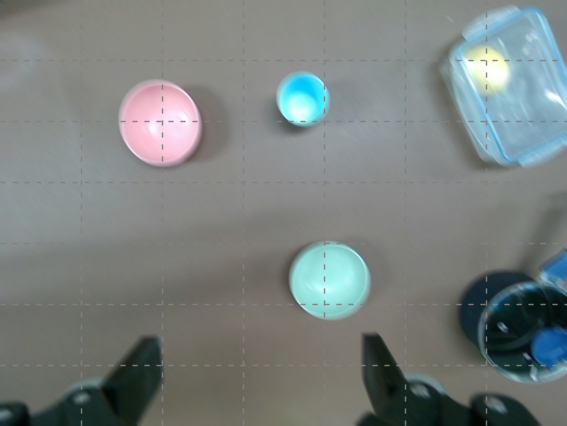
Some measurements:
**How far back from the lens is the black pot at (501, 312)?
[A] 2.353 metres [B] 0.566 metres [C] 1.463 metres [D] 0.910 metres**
B

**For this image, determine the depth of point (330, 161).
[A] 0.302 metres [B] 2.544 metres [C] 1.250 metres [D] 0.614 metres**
D

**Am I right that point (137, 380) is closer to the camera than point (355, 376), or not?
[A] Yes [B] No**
A

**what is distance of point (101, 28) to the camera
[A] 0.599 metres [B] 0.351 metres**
A

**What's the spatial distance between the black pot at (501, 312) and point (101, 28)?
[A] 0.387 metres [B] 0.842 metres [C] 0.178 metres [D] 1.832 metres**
B

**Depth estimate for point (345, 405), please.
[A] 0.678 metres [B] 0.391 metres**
A

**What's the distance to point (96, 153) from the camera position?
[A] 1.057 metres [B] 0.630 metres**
B

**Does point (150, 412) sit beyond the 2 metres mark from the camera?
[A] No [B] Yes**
A

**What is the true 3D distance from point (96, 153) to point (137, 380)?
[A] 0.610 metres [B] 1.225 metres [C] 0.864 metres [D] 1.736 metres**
A

